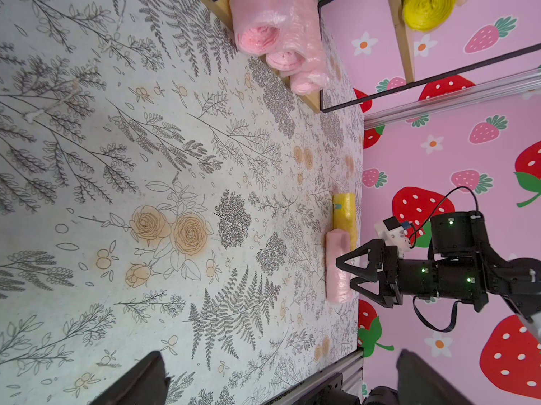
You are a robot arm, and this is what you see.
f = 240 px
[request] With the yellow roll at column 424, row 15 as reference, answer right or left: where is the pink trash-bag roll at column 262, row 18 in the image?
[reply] left
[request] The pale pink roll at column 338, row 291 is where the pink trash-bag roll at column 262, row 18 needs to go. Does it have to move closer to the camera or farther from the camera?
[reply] farther
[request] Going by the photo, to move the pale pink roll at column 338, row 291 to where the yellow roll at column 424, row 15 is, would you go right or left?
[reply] right
